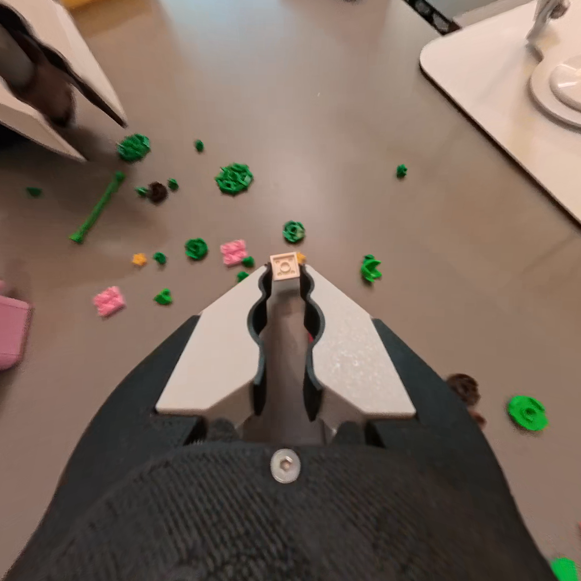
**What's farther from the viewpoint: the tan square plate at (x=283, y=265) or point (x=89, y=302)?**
Point (x=89, y=302).

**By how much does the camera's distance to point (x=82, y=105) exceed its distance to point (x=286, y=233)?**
7.4 centimetres.

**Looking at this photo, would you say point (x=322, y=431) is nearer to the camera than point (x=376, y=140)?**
Yes.

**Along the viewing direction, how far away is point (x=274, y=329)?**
16.1 centimetres.

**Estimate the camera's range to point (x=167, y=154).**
22.1 centimetres.

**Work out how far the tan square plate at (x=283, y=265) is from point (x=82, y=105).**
28.7 centimetres.

